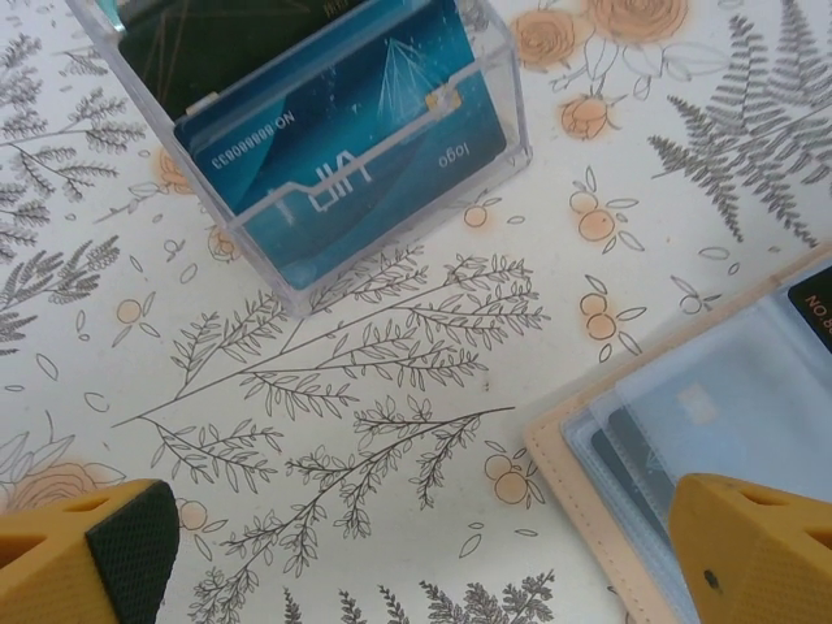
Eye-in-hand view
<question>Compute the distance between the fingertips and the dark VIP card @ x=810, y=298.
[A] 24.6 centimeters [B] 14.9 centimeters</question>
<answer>[B]</answer>
